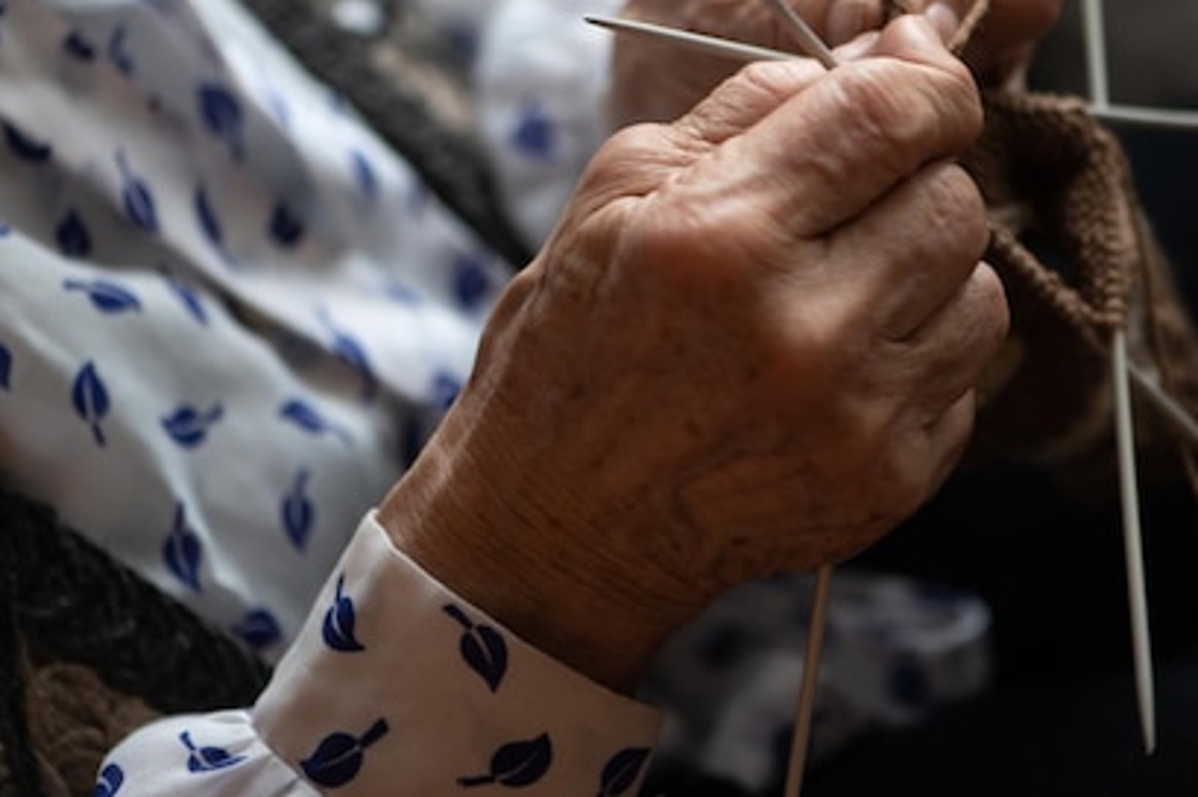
Input: Does pixel (795, 332) or pixel (71, 218) sit farther from the camera?
a: pixel (71, 218) b: pixel (795, 332)
Output: a: pixel (71, 218)
Input: Does pixel (168, 376) or pixel (745, 470) sit farther from the camera?
a: pixel (745, 470) b: pixel (168, 376)
Output: b: pixel (168, 376)
Input: How far back from the lens is the shirt cuff at (437, 695)?
a: 52.9cm b: 104.1cm
Output: a: 52.9cm
